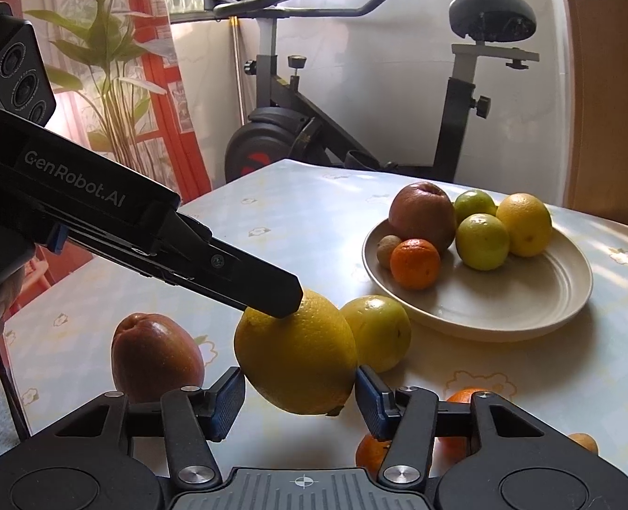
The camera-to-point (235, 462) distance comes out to 15.9 cm.
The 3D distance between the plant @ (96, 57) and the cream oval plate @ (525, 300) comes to 89.3 cm.
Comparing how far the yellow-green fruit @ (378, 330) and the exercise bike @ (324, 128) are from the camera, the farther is the exercise bike.
